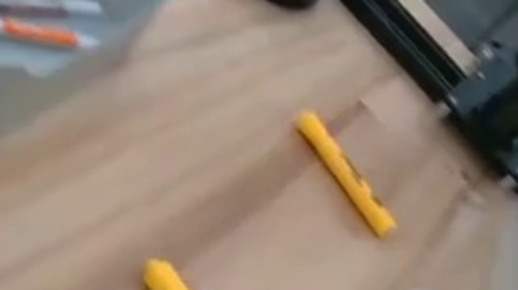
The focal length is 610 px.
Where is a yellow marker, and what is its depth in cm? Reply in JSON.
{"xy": [377, 215], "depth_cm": 49.2}
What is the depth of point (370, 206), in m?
0.49
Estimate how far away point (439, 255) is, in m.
0.54
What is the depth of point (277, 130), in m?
0.50
